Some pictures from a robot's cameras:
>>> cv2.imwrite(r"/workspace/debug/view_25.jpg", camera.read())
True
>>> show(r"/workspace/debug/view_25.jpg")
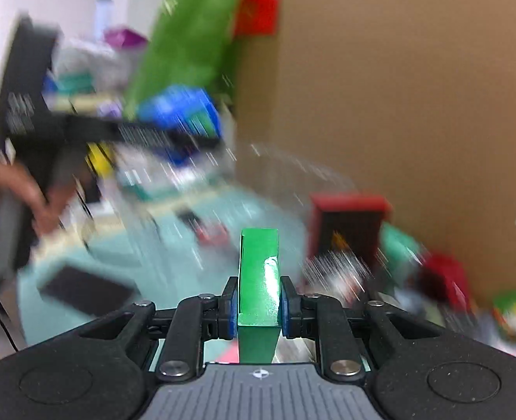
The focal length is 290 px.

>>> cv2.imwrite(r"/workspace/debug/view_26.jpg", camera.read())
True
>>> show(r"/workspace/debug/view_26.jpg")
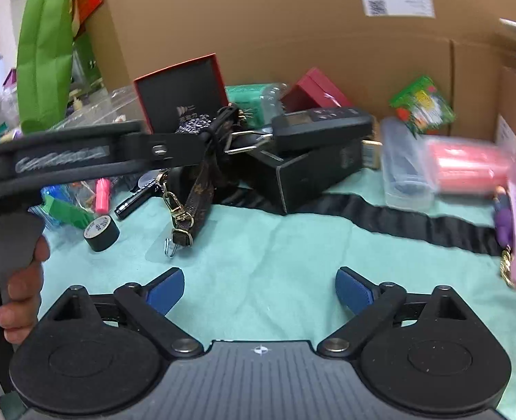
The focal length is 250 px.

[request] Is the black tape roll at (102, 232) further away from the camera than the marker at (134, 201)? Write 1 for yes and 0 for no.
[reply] 0
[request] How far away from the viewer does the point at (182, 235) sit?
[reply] 19.3 cm.
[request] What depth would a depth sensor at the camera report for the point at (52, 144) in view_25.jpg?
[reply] 16.6 cm.
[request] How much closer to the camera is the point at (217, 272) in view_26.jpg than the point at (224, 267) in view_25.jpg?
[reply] 21.9 cm.
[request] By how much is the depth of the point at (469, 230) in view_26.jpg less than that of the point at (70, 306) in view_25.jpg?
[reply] 15.0 cm.
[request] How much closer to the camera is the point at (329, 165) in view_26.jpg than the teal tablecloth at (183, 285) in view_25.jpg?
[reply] 14.7 cm.
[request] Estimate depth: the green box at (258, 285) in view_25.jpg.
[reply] 13.0 cm.
